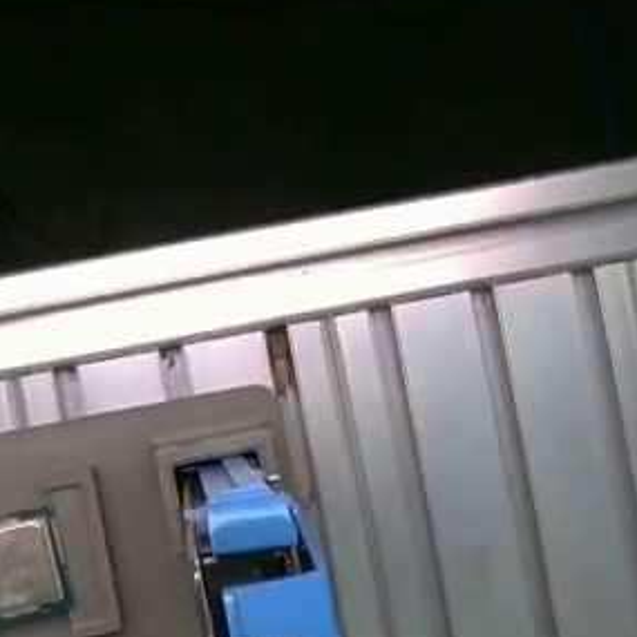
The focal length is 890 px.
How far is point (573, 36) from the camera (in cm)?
120.1
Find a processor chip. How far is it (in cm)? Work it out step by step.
Pixel: (12, 564)
Edge pixels: (0, 519), (23, 617)
Size in pixels = sqrt((23 - 0)^2 + (617 - 519)^2) = 101 px
Real size: about 3.5 cm
Distance = focal length * real size / size in pixels = 890 * 3.5 / 101 = 30.8 cm
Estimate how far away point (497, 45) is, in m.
1.197
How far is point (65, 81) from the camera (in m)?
1.170
